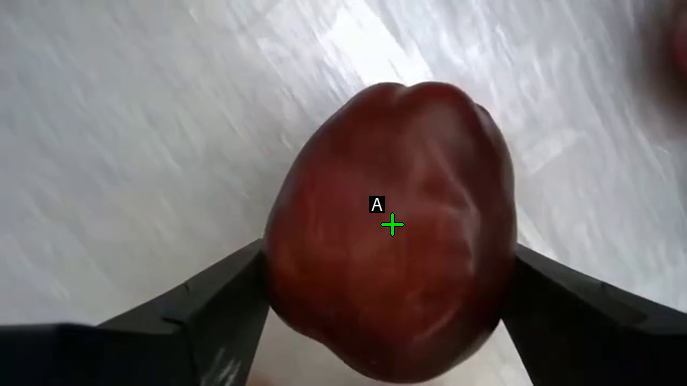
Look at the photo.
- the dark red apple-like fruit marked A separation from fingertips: 0.035 metres
